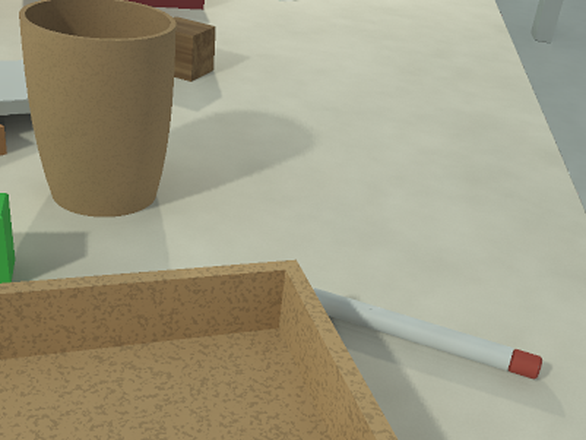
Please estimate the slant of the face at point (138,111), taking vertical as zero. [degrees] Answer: 3
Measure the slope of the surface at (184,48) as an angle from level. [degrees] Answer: 90
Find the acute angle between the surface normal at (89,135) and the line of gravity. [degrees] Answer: 86
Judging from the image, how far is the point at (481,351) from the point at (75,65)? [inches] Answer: 7.6
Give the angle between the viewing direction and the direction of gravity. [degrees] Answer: 61
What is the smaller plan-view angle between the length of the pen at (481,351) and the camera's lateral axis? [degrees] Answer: 21
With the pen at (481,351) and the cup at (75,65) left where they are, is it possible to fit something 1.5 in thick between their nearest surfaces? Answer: Yes
